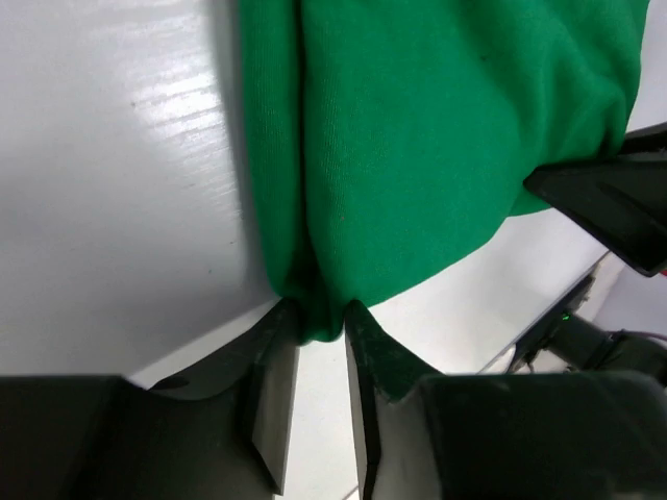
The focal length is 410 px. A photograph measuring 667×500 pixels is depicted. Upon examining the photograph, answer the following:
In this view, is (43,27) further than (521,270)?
No

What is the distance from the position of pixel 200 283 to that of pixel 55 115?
0.192ft

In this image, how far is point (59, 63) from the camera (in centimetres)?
7.3

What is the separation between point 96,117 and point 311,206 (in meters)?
0.062

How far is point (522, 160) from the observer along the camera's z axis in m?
0.194

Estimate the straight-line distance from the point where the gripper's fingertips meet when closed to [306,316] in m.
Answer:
0.009

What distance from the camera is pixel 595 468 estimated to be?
0.034 metres

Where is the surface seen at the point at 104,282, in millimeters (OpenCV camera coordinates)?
(-58, 7, 101)

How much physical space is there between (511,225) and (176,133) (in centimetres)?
23.1

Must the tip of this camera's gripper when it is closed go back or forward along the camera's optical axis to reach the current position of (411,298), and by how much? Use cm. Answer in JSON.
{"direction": "forward", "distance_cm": 7.3}

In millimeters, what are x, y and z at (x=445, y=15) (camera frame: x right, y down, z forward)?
(33, -73, 123)

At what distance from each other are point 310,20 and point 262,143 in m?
0.032

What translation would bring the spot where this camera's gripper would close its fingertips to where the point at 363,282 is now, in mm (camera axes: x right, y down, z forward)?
(16, -6, 1)

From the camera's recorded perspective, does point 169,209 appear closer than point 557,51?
Yes

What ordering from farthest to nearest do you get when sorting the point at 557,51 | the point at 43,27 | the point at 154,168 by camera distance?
the point at 557,51 → the point at 154,168 → the point at 43,27

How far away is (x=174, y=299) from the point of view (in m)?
0.119

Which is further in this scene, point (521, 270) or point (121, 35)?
point (521, 270)

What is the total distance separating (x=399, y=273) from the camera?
0.166 m

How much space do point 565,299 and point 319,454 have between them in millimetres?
428

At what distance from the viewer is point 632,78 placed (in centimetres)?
18.5

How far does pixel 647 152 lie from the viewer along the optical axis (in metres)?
0.216

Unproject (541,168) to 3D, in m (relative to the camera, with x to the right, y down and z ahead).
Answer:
(0.107, -0.046, 0.211)

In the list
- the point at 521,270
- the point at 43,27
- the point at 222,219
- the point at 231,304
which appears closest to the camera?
the point at 43,27

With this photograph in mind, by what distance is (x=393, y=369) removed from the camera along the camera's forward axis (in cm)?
8.9

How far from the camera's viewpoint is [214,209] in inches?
4.37

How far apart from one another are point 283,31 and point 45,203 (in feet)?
0.212

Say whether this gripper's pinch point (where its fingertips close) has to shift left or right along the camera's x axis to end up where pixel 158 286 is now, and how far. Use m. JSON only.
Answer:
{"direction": "left", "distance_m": 0.043}
